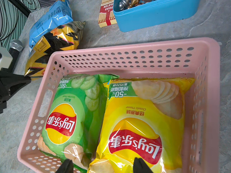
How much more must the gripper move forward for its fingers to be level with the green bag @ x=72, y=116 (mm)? 138
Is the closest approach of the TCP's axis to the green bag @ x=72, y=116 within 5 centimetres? nope
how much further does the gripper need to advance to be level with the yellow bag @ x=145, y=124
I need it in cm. 8.3
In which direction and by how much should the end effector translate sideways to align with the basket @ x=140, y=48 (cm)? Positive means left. -7.2
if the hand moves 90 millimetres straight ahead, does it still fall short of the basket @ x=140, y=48 yep
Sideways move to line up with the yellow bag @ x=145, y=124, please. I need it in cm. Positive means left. -6.6
